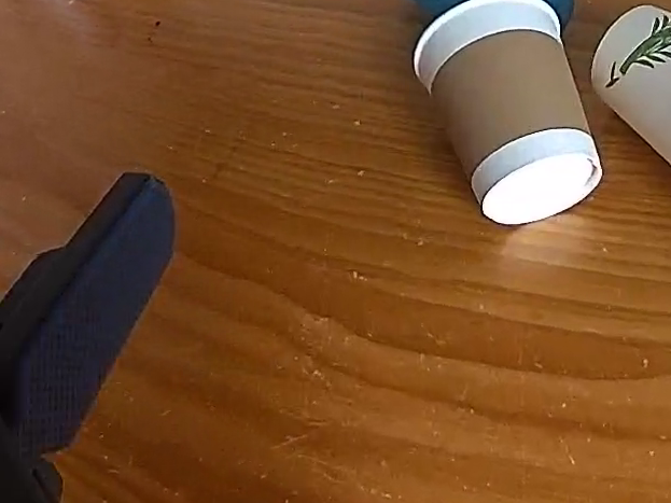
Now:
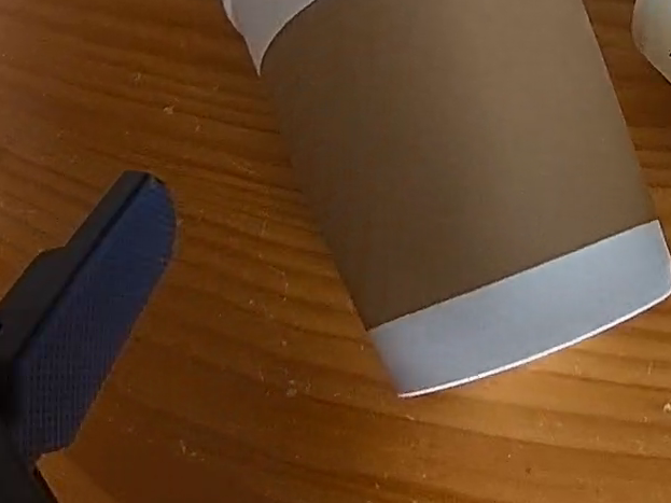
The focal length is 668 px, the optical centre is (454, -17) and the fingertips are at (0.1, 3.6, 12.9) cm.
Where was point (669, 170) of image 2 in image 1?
[616, 151]
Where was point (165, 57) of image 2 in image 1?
[353, 98]
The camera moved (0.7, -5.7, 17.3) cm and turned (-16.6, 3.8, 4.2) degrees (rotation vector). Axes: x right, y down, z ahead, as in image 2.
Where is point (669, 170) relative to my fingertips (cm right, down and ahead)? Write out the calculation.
Match in image 1: (616, 151)
Lens distortion: large, but it has little effect on this depth
Without the rotation = (616, 151) rotated by (16.6, -3.8, -4.2) degrees = (570, -57)
Disparity in y = -57 - 170 = -227 px
Pixels from centre = -57 - (-17) = -40 px
Depth = (focal length * move down - pixels from centre * move ahead) / disparity = (668 * (-5.7) - (-40) * 17.3) / (-227) = (-3807.6 - (-692)) / (-227) = -3115.6 / (-227) = 13.7 cm
Right of the camera ~ 4.7 cm
Down from the camera ~ 4.1 cm
From the fingertips = (right, down, depth) - fingertips = (4.7, 4.1, 13.7) - (0.1, 3.6, 12.9) = (4.6, 0.5, 0.8) cm
Would closing now pinch that exact spot? maybe
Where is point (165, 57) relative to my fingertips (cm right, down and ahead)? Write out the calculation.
Match in image 1: (353, 98)
Lens distortion: too large to triangulate
Estimated depth ~ 17.9 cm
Right of the camera ~ -8.3 cm
Down from the camera ~ 2.1 cm
From the fingertips = (right, down, depth) - fingertips = (-8.3, 2.1, 17.9) - (0.1, 3.6, 12.9) = (-8.4, -1.5, 5.0) cm
Would closing now pinch that exact spot? no
